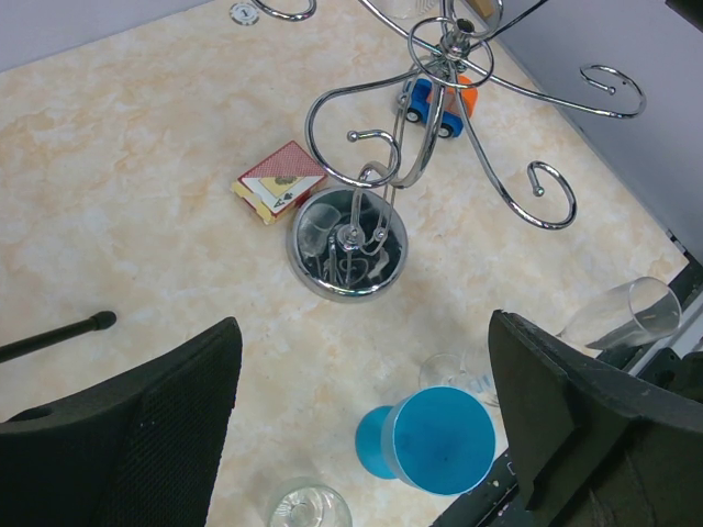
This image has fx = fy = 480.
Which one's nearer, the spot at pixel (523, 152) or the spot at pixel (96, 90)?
the spot at pixel (96, 90)
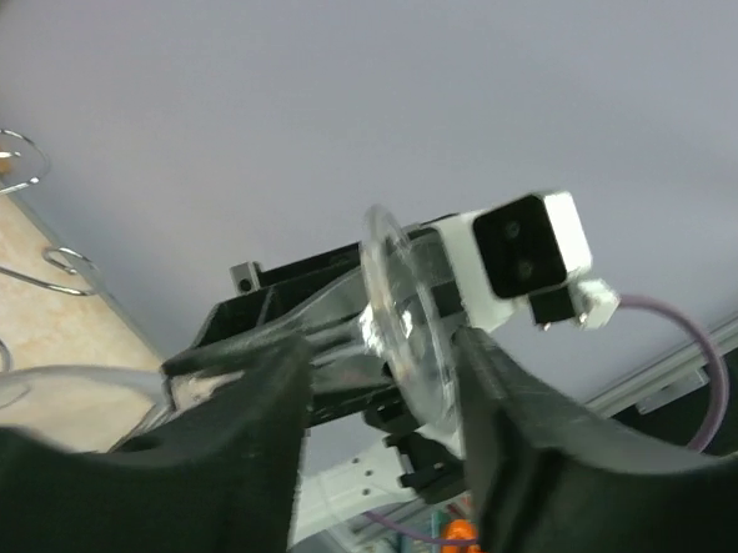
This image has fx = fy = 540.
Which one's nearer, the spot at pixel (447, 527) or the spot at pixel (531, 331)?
the spot at pixel (531, 331)
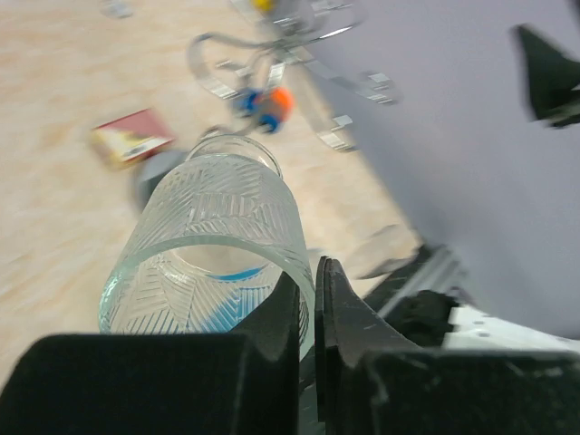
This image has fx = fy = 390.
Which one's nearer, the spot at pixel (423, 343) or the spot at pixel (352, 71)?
the spot at pixel (423, 343)
